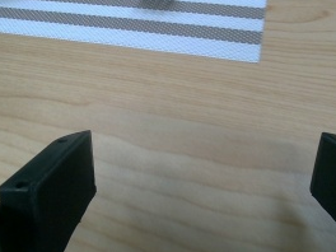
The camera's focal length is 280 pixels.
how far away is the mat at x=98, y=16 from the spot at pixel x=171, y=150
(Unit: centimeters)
Around 11.5 centimeters
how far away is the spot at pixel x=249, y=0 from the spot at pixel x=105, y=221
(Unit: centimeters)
Around 16.0 centimeters
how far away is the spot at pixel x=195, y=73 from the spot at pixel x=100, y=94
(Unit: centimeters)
Around 5.4 centimeters
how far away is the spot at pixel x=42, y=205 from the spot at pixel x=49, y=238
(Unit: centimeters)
Around 0.9 centimeters
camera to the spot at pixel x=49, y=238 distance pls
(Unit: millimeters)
Around 67 millimeters
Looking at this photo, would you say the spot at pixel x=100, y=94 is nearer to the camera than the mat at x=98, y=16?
Yes
